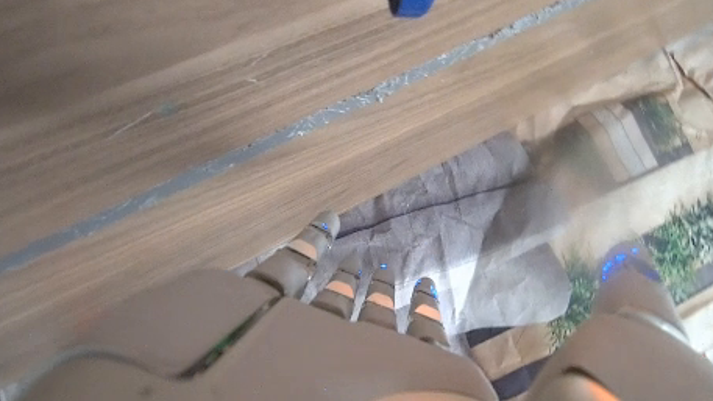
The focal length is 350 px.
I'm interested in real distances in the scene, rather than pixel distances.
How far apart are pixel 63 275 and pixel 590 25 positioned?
487 millimetres

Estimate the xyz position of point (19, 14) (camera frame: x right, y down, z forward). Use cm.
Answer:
(-10.1, -5.1, 13.0)

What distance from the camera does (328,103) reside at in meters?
0.244

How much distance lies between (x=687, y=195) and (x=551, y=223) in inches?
9.53

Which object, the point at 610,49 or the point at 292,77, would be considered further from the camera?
the point at 610,49

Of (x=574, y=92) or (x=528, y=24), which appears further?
(x=574, y=92)

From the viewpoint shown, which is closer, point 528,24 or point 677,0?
point 528,24

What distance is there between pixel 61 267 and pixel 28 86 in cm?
16.9

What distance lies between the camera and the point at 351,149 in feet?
1.052

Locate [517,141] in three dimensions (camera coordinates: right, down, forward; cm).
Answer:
(25.0, -8.4, 51.8)

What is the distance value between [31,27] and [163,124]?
0.206 feet

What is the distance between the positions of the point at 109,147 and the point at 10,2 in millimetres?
75

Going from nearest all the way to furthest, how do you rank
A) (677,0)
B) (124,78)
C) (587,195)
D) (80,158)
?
(124,78) < (80,158) < (677,0) < (587,195)

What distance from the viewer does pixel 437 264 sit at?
19.06 inches

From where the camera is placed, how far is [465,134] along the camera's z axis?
446mm

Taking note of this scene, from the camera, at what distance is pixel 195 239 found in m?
0.336

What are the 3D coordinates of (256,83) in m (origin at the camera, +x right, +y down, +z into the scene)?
(-0.050, -0.055, 0.199)

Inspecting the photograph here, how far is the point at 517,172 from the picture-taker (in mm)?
509

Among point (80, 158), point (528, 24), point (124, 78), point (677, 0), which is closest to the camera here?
point (124, 78)

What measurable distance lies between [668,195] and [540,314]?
27.9 centimetres

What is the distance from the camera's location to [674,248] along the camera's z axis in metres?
0.461

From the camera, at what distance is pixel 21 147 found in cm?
17.2

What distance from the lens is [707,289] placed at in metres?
0.444
